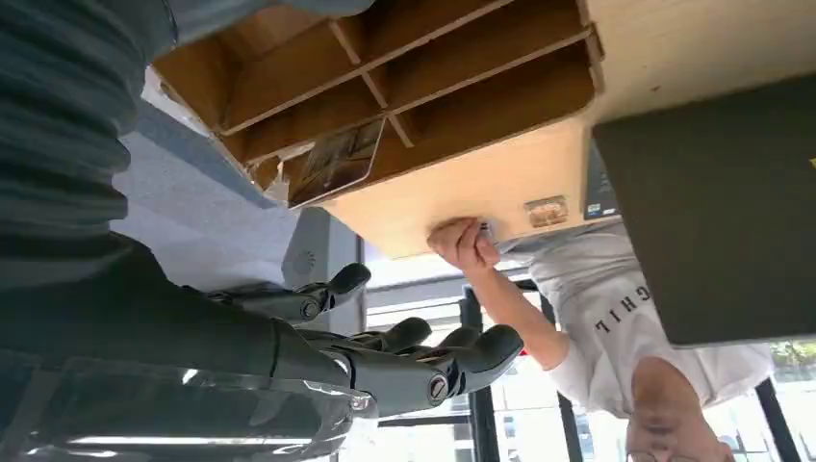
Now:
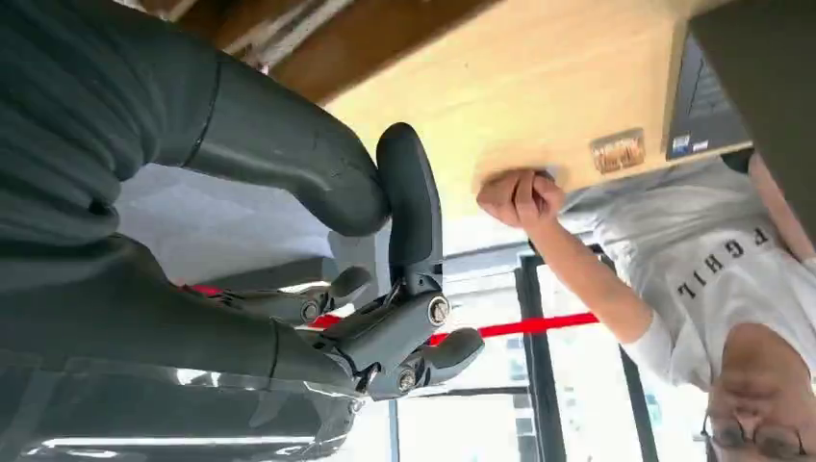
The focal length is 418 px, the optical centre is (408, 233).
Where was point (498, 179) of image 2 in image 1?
[449, 224]
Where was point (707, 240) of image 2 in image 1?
[622, 283]
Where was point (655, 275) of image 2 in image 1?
[577, 311]
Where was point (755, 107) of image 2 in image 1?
[628, 202]
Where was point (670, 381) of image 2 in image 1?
[589, 409]
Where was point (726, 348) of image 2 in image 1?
[635, 379]
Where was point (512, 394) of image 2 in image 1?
[453, 423]
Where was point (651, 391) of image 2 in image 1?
[582, 420]
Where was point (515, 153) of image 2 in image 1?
[463, 208]
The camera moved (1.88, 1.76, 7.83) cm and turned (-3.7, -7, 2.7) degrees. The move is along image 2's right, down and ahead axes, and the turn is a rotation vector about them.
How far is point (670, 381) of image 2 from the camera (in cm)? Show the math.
Same point in image 1: (589, 409)
Lens distortion: small
Without the rotation = (589, 409) rotated by (3.7, 7, -2.7) degrees = (656, 378)
Parallax in x = 656 - 670 = -14 px
Pixels from centre = 656 - 408 = 248 px
Depth = (focal length * move right - pixels from centre * move ahead) / parallax = (418 * 1.88 - 248 * 7.83) / (-14) = (785.84 - 1941.84) / (-14) = -1156 / (-14) = 82.6 cm
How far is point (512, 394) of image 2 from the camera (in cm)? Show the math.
Same point in image 1: (453, 423)
Lens distortion: small
Without the rotation = (453, 423) rotated by (3.7, 7, -2.7) degrees = (512, 392)
Parallax in y = 392 - 394 = -2 px, too small to triangulate
Depth ~ 342.6 cm
